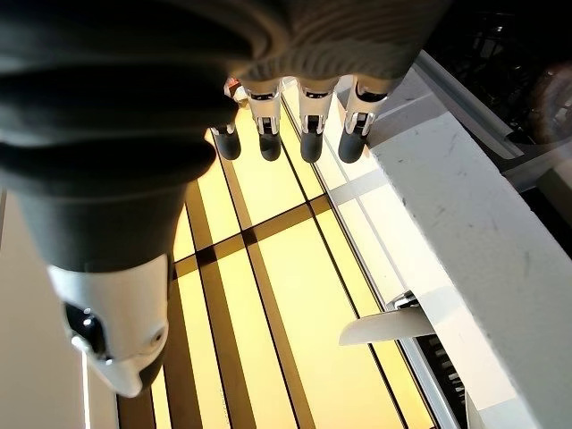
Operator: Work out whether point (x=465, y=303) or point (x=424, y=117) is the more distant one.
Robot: Point (x=424, y=117).
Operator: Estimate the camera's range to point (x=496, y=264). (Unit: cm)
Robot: 10.4 centimetres.
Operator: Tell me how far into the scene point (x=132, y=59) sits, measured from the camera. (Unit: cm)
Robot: 4.7 centimetres.
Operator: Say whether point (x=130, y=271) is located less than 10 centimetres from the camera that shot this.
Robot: Yes.
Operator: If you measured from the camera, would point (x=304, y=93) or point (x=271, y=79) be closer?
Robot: Point (x=271, y=79).
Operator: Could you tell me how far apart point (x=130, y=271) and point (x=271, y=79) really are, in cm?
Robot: 6.8 centimetres.
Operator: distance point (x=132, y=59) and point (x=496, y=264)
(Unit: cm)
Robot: 12.5 centimetres.
